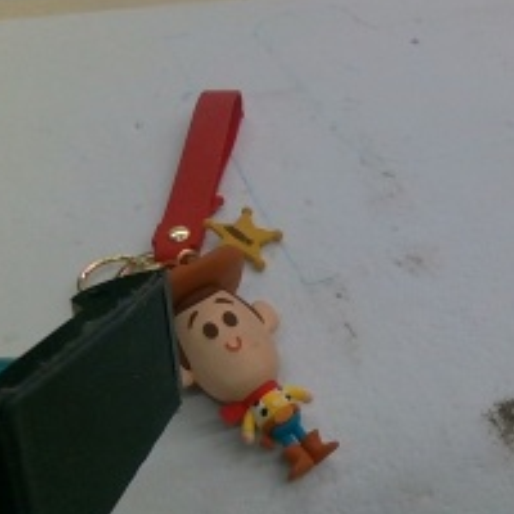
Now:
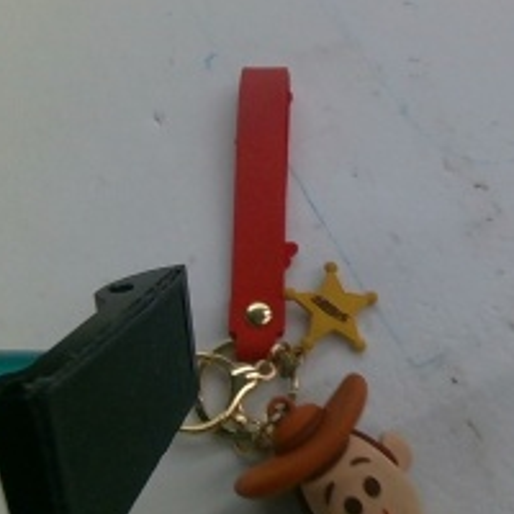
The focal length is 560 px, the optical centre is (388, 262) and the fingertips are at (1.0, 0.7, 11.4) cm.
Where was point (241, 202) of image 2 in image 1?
[183, 166]
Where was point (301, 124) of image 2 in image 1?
[247, 132]
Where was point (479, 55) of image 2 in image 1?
[403, 98]
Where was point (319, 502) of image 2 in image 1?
[184, 328]
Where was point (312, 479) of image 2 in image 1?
[180, 311]
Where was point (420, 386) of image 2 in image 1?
[307, 297]
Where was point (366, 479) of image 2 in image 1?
[226, 312]
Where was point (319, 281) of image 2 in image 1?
[235, 219]
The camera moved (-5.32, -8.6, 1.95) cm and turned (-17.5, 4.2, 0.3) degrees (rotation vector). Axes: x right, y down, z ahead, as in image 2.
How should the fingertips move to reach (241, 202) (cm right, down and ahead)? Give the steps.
Match in image 1: (183, 166)
Lens distortion: small
Corrected for the turn = (183, 166) rotated by (17.5, -4.2, -0.3) degrees = (108, -32)
Shift in y = -32 - 202 = -234 px
Pixels from centre = -32 - 262 = -294 px
Depth = (focal length * move down - pixels from centre * move ahead) / shift = (560 * (-8.6) - (-294) * 1.95) / (-234) = (-4816 - (-573.3)) / (-234) = -4242.7 / (-234) = 18.1 cm
Right of the camera = (x - centre x) * depth / focal length = (241 - 388) * 18.1 / 560 = -4.8 cm
Down from the camera = (y - centre y) * depth / focal length = (202 - 262) * 18.1 / 560 = -1.9 cm
From the fingertips = (right, down, depth) - fingertips = (-4.8, -1.9, 18.1) - (1.0, 0.7, 11.4) = (-5.8, -2.6, 6.7) cm
Is that point where the fingertips would close? no
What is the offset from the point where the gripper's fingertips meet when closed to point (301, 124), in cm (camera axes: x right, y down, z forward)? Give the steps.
Match in image 1: (247, 132)
Lens distortion: small
Corrected for the turn = (247, 132) rotated by (17.5, -4.2, -0.3) degrees = (179, -74)
Shift in y = -74 - 124 = -198 px
Pixels from centre = -74 - 262 = -336 px
Depth = (focal length * move down - pixels from centre * move ahead) / shift = (560 * (-8.6) - (-336) * 1.95) / (-198) = (-4816 - (-655.2)) / (-198) = -4160.8 / (-198) = 21.0 cm
Right of the camera = (x - centre x) * depth / focal length = (301 - 388) * 21.0 / 560 = -3.3 cm
Down from the camera = (y - centre y) * depth / focal length = (124 - 262) * 21.0 / 560 = -5.2 cm
From the fingertips = (right, down, depth) - fingertips = (-3.3, -5.2, 21.0) - (1.0, 0.7, 11.4) = (-4.3, -5.9, 9.6) cm
Is that point where the fingertips would close? no
